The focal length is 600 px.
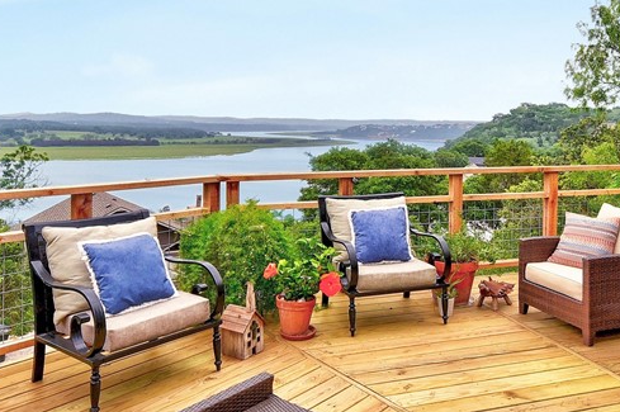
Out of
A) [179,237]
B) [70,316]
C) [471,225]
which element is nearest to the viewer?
[70,316]

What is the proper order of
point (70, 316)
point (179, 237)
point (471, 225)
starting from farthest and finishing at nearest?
1. point (471, 225)
2. point (179, 237)
3. point (70, 316)

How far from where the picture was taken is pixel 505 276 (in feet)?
17.9

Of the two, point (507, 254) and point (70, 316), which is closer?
point (70, 316)

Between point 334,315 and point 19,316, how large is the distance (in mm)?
1998

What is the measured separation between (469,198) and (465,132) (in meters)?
7.51

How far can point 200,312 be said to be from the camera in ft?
11.1

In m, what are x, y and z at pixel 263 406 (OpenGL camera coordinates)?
(-0.16, -0.71, -2.32)

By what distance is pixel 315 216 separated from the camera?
4876mm

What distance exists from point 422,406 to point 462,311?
159 cm

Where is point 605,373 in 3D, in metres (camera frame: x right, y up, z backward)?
(1.62, -0.89, -3.30)

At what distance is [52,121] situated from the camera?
11.9 m

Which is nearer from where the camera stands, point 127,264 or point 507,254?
point 127,264

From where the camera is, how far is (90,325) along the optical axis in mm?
3044

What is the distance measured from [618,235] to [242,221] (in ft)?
8.16

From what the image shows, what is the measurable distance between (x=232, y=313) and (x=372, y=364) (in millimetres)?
859

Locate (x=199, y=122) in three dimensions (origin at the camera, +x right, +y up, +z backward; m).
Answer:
(-2.10, 1.68, -11.58)

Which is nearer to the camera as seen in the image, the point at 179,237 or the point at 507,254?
the point at 179,237

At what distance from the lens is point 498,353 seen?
361 centimetres

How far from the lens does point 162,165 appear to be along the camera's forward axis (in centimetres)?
490

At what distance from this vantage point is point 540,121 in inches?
452

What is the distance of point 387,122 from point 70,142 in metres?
6.08

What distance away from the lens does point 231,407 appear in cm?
226
